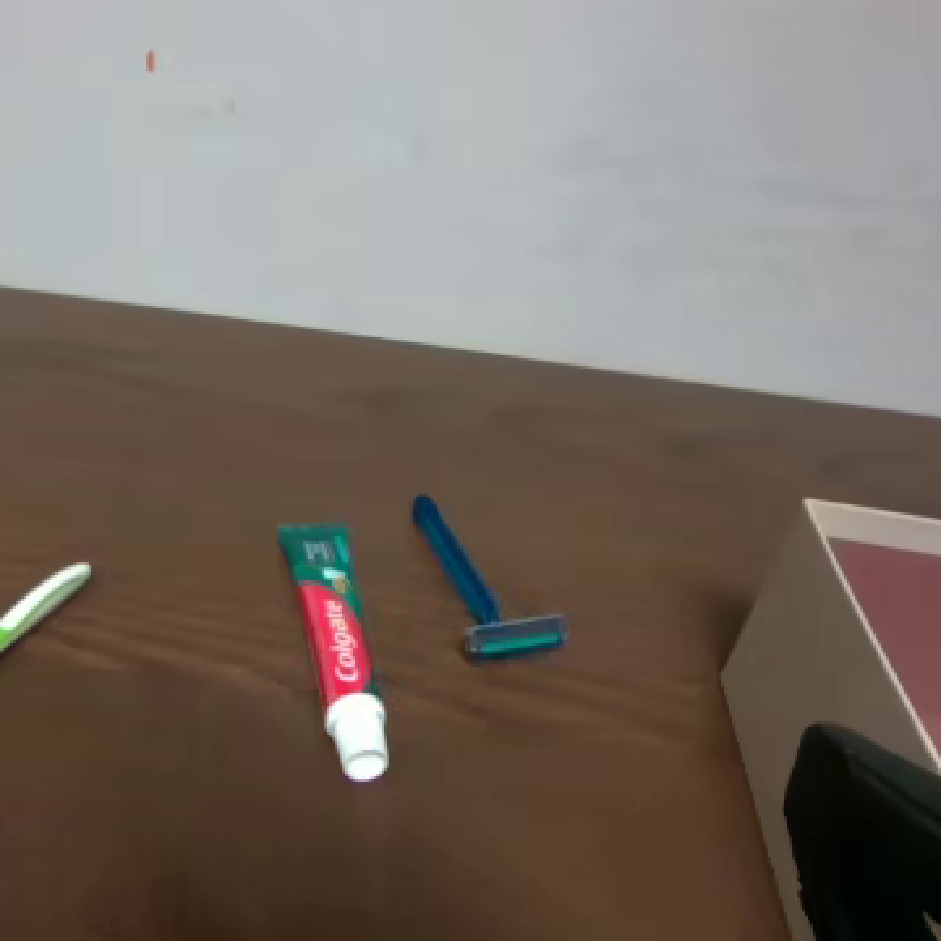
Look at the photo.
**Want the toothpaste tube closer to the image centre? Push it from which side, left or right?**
Left.

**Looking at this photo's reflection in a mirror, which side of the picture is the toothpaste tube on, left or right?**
Right.

